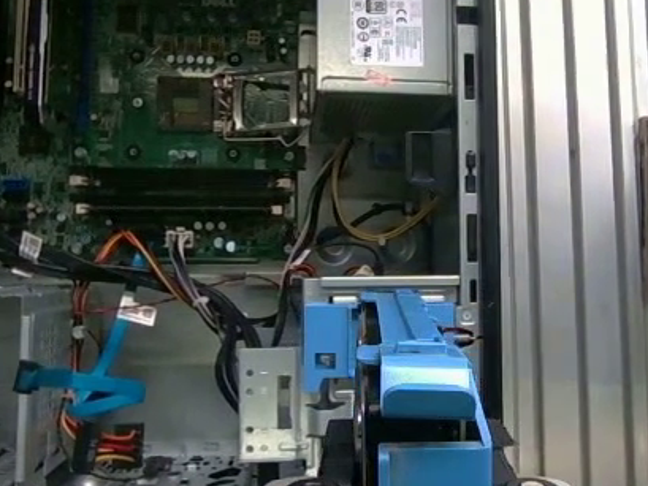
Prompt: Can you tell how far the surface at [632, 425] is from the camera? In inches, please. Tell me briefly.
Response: In this image, the depth of the surface at [632, 425] is roughly 20.6 inches.

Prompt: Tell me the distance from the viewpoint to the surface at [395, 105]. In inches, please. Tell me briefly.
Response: Seen from the camera, the surface at [395, 105] lies at a depth of 15.1 inches.

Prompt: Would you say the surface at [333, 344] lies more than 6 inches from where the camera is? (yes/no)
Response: Yes

